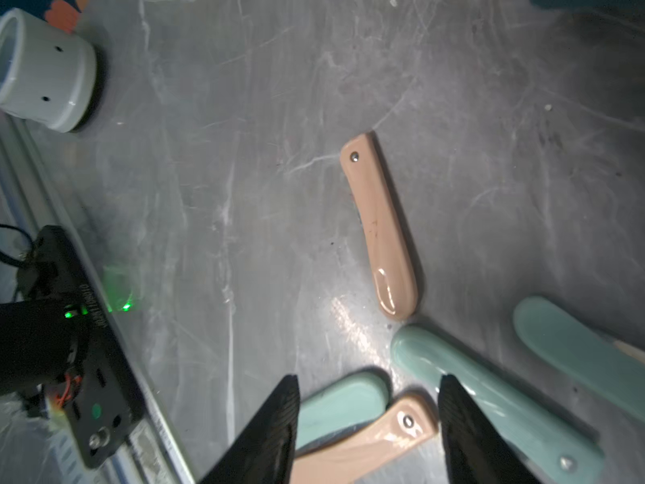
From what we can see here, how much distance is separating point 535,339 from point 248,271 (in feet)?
0.562

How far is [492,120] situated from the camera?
0.426 ft

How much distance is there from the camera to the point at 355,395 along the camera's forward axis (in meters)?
0.150

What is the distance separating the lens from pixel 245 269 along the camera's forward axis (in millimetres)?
199

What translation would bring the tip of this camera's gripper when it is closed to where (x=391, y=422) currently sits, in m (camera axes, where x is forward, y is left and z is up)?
(0.045, -0.023, -0.039)

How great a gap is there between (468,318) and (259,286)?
13.2 cm

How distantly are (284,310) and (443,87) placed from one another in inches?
6.18

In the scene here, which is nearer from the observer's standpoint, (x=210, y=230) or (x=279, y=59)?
(x=279, y=59)

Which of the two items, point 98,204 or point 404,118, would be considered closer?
point 404,118

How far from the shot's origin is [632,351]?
0.100 metres

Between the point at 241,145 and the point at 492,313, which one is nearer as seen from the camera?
the point at 492,313

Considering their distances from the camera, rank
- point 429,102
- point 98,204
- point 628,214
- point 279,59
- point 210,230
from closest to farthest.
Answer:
1. point 628,214
2. point 429,102
3. point 279,59
4. point 210,230
5. point 98,204

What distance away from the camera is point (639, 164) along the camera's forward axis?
3.99 inches

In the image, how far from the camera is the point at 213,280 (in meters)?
0.212

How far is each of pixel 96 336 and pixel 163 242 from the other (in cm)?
9.3

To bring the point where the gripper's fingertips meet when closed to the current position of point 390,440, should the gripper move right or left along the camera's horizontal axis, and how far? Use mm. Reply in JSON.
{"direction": "right", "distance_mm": 22}

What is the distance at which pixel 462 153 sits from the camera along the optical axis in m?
0.136

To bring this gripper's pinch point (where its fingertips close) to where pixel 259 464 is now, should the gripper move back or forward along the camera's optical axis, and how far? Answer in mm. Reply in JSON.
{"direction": "back", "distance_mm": 27}

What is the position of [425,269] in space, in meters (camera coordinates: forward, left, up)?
(0.142, -0.057, -0.014)

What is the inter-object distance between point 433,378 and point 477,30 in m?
0.173

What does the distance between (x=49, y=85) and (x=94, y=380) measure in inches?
9.18

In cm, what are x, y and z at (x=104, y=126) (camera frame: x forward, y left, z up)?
(28.4, 20.2, 10.2)

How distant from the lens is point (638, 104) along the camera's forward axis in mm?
102

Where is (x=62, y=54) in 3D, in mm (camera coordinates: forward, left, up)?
(266, 223, 152)

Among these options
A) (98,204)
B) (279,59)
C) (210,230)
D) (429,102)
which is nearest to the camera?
(429,102)

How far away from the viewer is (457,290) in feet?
0.441

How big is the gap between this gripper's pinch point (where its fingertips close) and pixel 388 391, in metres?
0.067
